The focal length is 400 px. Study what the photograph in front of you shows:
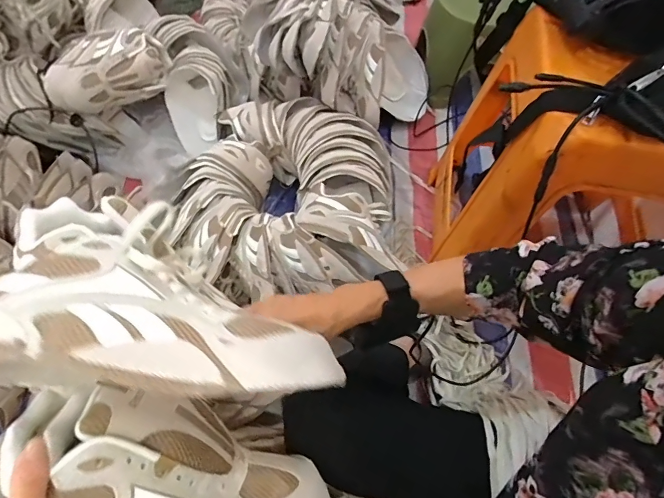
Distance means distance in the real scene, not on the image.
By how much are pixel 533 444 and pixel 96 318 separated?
0.41 meters

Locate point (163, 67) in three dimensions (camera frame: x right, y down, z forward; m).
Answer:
(-0.370, -0.398, 0.873)

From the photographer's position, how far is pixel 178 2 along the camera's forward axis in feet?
3.72

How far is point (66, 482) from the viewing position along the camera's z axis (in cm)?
26.5

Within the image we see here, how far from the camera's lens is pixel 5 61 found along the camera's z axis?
2.672ft

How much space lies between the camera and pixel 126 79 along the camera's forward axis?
2.655 ft

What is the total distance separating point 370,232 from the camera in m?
0.71

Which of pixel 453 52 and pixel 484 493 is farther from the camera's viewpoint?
pixel 453 52

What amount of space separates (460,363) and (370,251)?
0.897 feet

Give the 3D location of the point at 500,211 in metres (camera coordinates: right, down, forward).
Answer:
(0.237, -0.053, 0.558)

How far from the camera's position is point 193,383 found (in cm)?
25.4

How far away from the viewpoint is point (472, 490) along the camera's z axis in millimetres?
447

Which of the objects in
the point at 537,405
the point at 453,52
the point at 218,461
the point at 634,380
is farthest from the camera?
the point at 453,52

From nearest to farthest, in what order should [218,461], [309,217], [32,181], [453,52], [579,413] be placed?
[579,413] → [218,461] → [309,217] → [32,181] → [453,52]

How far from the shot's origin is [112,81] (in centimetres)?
80.9

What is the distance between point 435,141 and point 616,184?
1.821 ft

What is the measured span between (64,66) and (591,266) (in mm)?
953

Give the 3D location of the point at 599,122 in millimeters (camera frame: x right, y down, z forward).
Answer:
(295, -140, 439)

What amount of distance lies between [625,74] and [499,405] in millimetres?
393

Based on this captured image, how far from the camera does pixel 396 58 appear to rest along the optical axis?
96.8 centimetres

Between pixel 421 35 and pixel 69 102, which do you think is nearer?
pixel 69 102

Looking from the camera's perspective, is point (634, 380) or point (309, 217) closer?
point (634, 380)

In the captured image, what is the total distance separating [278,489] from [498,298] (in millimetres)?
260
